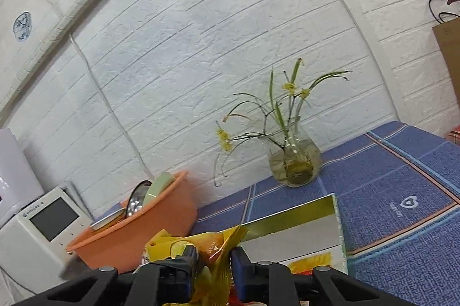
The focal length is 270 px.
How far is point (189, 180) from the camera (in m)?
0.72
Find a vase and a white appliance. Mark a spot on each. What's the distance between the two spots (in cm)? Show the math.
Vase: pixel (294, 157), depth ≈ 49.9 cm
White appliance: pixel (30, 244), depth ≈ 64.1 cm
Gap in the image plane ≈ 73.6 cm
Depth gap = 64.1 − 49.9 = 14.2 cm
Distance = √(gap in the image plane² + depth gap²) = √(73.6² + 14.2²) = 75.0 cm
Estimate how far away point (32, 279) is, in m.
0.72
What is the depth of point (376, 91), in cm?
52.2
